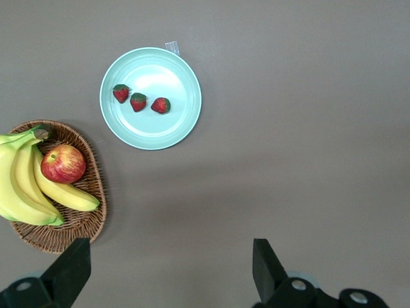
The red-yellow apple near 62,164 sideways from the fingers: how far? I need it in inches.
8.8 in left
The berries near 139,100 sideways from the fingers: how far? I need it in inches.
3.5 in left
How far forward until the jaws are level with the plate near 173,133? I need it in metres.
0.398 m
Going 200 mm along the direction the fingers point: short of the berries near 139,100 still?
yep
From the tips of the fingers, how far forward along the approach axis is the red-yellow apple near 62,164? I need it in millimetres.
342 mm
